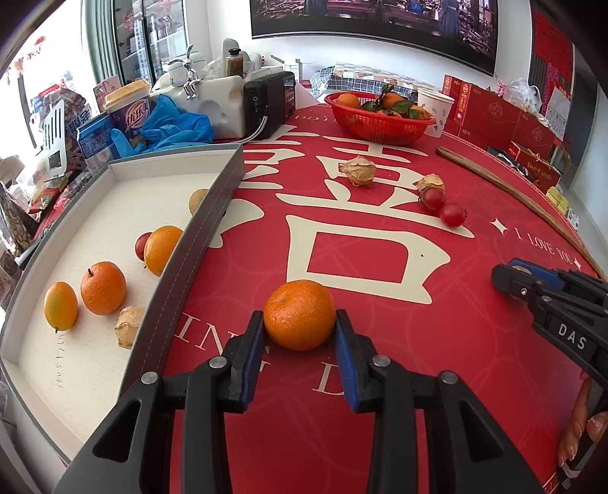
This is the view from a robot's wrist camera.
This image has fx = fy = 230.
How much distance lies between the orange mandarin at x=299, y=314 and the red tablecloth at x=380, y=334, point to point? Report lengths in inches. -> 2.1 in
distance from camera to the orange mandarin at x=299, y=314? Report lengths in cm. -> 10.0 cm
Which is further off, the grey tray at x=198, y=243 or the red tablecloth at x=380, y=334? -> the grey tray
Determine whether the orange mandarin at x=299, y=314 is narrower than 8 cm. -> yes
